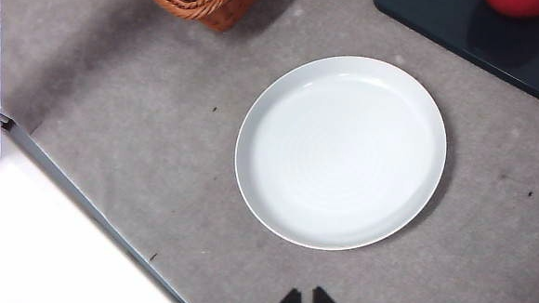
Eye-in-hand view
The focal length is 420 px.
width (the plate) (cm): 18.5
the plate camera distance (cm): 38.3
